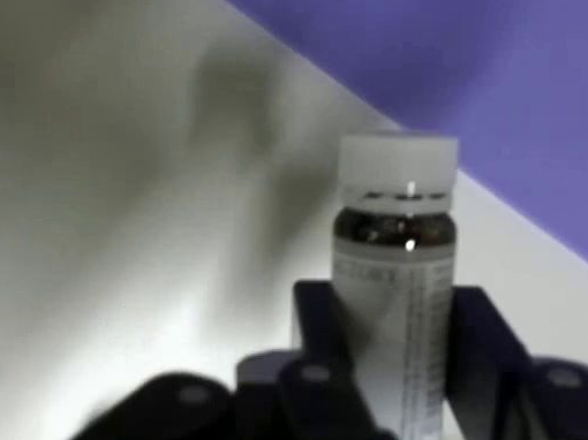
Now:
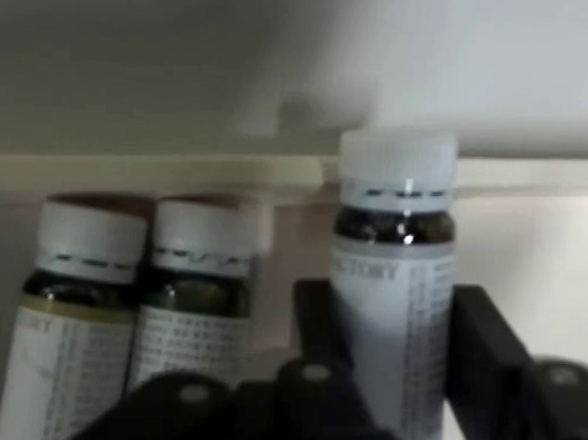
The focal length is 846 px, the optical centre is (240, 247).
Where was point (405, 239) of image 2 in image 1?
moved
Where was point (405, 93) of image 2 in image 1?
out of view
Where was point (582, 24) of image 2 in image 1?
out of view
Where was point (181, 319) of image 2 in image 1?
out of view
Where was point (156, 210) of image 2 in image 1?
out of view
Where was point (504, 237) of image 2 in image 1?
out of view
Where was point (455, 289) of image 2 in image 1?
on the gripper
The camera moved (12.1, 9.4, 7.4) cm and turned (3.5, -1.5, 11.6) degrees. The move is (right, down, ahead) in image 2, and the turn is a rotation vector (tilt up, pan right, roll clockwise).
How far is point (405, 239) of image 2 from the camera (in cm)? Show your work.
In image 1: it moved, so can't triangulate
Depth ~ 15.2 cm
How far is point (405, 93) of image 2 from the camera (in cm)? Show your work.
In image 1: out of view, so can't triangulate
Depth ~ 20.2 cm
